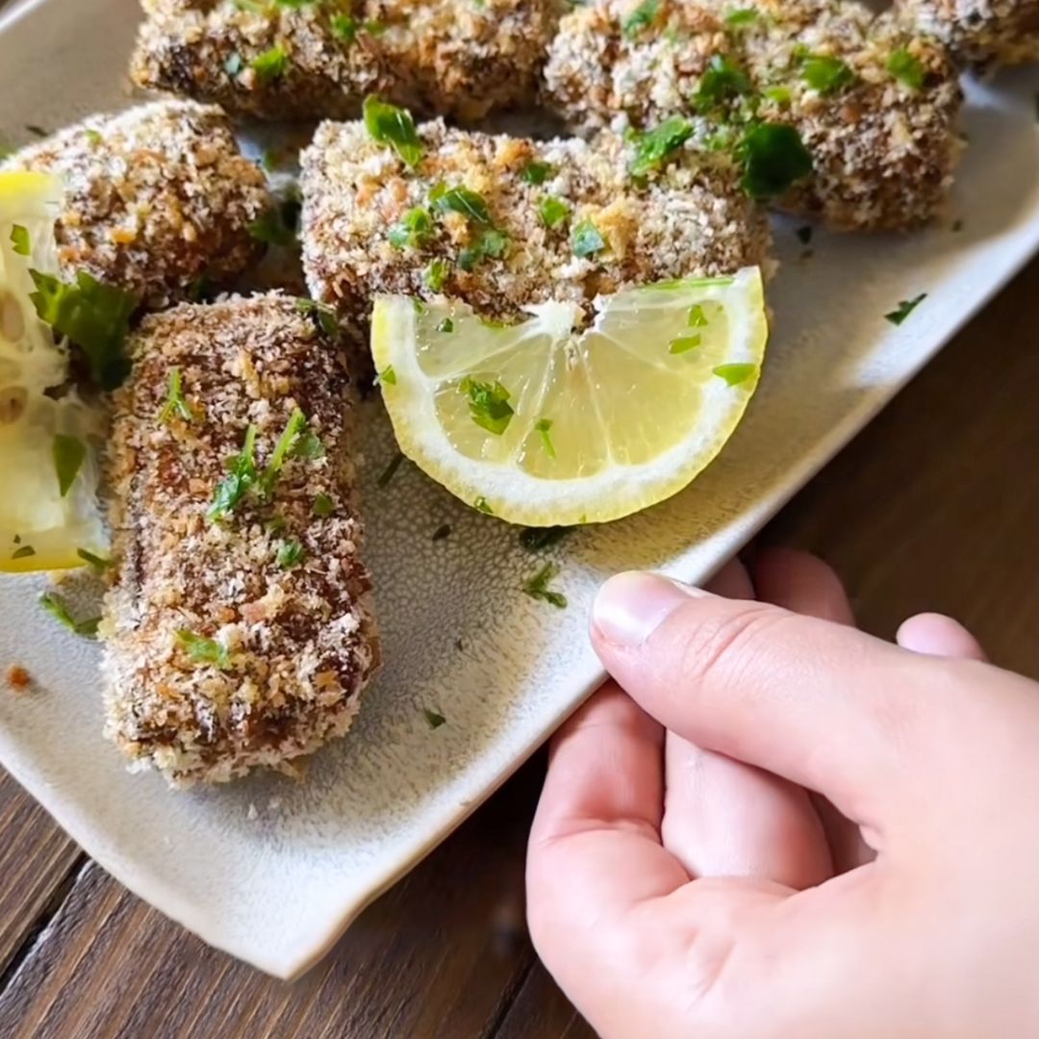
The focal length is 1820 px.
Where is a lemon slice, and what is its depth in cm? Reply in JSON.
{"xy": [571, 396], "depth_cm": 28.0}
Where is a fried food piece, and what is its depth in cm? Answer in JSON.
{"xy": [234, 544], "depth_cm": 26.7}
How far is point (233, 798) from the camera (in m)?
0.269
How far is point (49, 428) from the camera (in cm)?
28.1
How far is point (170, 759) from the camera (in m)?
0.259
